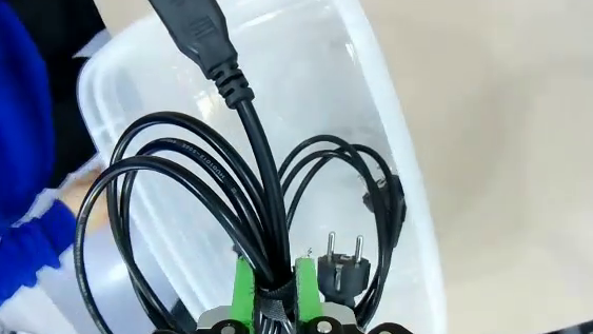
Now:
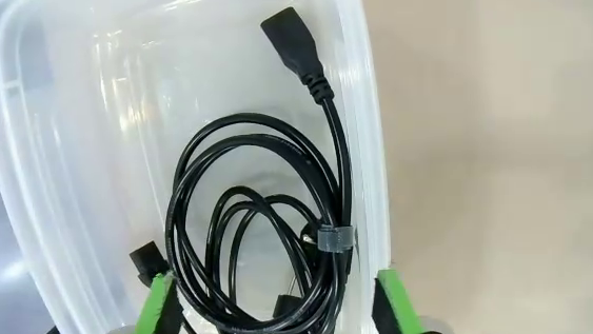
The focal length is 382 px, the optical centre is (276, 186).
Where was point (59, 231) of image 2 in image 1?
[175, 225]
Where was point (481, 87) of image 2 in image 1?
[499, 50]
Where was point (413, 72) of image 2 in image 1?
[437, 48]
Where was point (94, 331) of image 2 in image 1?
[212, 300]
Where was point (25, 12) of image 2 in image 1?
[116, 67]
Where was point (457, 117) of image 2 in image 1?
[482, 79]
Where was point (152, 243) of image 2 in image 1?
hidden
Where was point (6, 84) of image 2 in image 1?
[113, 121]
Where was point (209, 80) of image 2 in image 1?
[273, 85]
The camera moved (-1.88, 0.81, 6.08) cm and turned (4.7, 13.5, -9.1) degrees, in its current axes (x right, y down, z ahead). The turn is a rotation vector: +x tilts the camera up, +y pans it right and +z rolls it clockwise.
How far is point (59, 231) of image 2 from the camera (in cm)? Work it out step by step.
Match in image 1: (175, 225)
Lens distortion: too large to triangulate
Depth by eye ≈ 22.9 cm
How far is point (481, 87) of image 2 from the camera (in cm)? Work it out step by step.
Match in image 1: (499, 50)
Lens distortion: too large to triangulate
Depth by eye ≈ 23.2 cm
